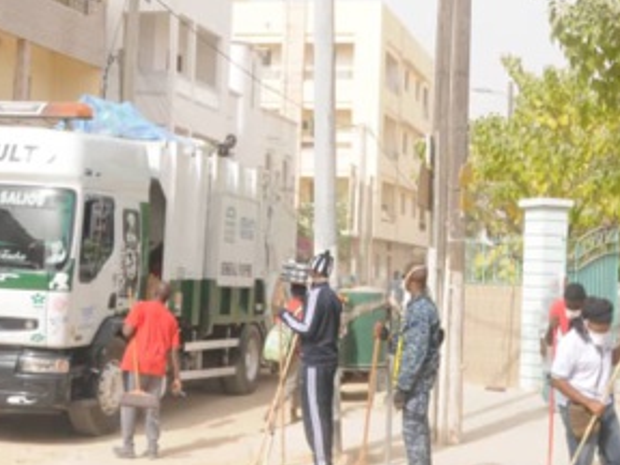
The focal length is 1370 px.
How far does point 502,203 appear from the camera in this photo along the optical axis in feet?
116

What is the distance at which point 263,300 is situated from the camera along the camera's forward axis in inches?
726

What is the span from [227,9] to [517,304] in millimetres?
19156

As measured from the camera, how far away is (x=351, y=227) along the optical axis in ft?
168

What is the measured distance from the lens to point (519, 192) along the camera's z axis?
3218 cm

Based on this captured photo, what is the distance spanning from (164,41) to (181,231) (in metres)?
17.7

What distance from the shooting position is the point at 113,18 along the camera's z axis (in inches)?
1218

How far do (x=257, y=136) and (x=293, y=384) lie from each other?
89.4ft

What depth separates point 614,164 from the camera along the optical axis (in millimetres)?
13902

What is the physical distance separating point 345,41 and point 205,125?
20.7 meters

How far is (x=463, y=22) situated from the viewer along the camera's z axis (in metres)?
13.1

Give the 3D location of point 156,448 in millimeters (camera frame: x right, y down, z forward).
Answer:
(-1324, 1873, 12134)

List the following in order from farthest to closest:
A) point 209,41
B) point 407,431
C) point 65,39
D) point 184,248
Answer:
point 209,41
point 65,39
point 184,248
point 407,431

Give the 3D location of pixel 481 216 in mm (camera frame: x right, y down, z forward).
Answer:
(4673, -437, 37277)

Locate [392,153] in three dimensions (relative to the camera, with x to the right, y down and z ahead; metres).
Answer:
(3.49, -3.31, 57.64)

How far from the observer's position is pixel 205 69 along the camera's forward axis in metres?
35.4

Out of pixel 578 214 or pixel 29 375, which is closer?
pixel 29 375

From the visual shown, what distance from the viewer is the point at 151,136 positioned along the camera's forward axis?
1544 centimetres

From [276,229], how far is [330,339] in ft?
28.0

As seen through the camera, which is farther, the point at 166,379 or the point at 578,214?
the point at 578,214

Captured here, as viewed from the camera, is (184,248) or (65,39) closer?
(184,248)

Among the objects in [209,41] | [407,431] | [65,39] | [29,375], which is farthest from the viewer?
[209,41]

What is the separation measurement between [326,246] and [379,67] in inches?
1692
